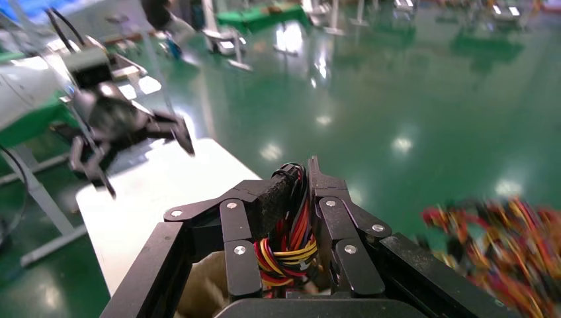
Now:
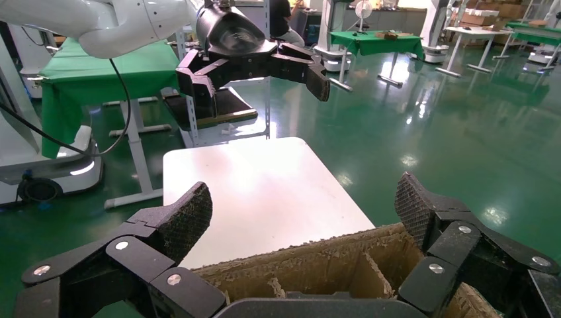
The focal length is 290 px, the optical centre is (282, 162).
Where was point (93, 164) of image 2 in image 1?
out of view
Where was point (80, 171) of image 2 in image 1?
out of view
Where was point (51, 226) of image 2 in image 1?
out of view
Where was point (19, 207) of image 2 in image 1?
out of view
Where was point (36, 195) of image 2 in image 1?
out of view
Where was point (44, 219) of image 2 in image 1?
out of view
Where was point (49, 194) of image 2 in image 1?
out of view
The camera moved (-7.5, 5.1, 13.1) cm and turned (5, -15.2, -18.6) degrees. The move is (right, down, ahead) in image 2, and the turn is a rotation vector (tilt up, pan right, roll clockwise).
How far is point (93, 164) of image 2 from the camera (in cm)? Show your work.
Same point in image 1: out of view, so can't triangulate
Estimated depth ≈ 191.9 cm
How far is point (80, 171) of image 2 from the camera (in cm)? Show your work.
Same point in image 1: out of view, so can't triangulate
Estimated depth ≈ 185.2 cm
